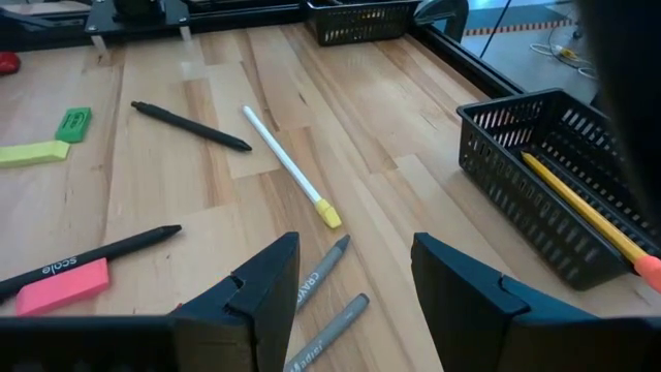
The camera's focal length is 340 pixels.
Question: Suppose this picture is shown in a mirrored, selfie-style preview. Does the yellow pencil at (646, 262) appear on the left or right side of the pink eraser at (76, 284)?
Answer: left

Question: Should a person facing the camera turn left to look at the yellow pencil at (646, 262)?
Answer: yes

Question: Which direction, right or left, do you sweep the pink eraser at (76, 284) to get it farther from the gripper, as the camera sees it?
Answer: left

